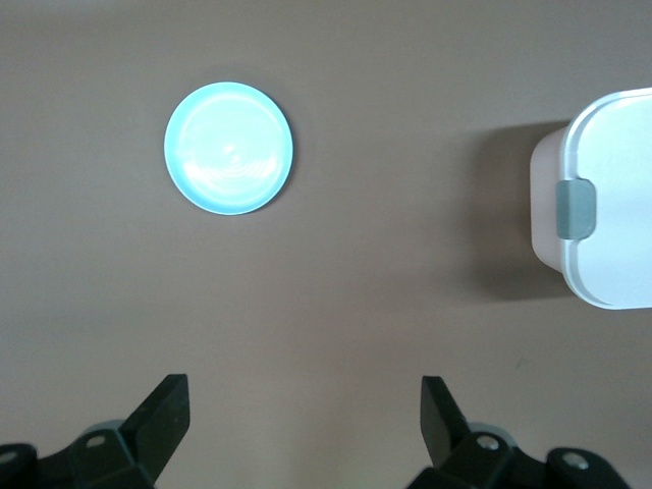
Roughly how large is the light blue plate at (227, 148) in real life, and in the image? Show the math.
Actual size ≈ 18.5 cm
Edge pixels: (228, 83), (228, 214)
Apparent size = 214 - 83 = 131 px
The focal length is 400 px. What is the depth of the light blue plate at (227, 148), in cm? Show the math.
Depth = focal length · actual size / apparent size = 400 · 18.5 / 131 = 56.5 cm
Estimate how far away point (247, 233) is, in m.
0.598
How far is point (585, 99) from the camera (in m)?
0.550
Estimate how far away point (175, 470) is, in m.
0.664
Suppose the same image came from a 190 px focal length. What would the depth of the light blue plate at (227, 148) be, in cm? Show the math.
Depth = focal length · actual size / apparent size = 190 · 18.5 / 131 = 26.8 cm
